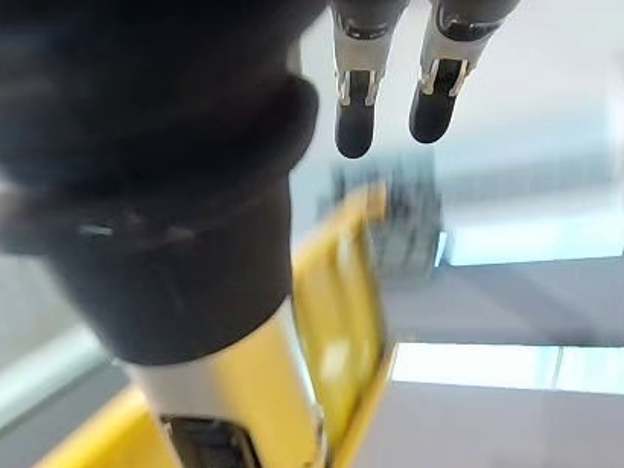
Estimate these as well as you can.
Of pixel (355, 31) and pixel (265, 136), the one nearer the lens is pixel (265, 136).
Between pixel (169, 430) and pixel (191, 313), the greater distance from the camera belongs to pixel (169, 430).
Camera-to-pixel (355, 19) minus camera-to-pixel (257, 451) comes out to 1.5 in.
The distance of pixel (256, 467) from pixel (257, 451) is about 0.3 in.
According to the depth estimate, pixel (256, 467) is 4.1 in from the camera.
